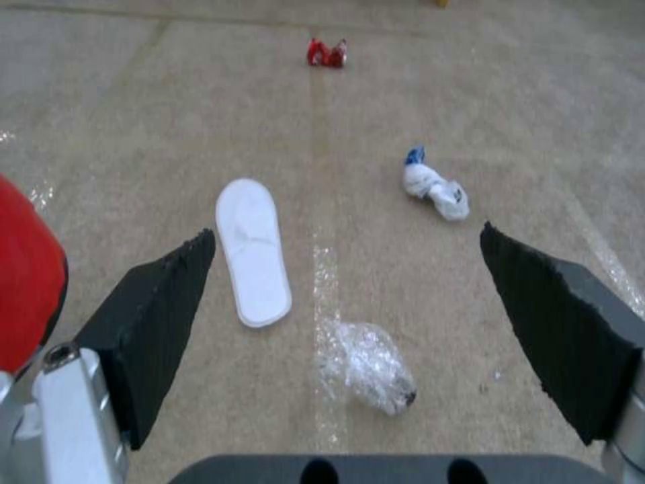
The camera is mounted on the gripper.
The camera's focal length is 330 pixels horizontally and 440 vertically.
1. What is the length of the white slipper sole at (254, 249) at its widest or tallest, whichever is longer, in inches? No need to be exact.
11 inches.
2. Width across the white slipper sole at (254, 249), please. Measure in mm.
98 millimeters.
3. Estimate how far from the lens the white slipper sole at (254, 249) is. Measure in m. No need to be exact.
0.57 meters.
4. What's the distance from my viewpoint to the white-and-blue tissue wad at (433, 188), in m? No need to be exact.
0.64 meters.
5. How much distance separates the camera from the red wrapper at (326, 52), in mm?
998 millimeters.
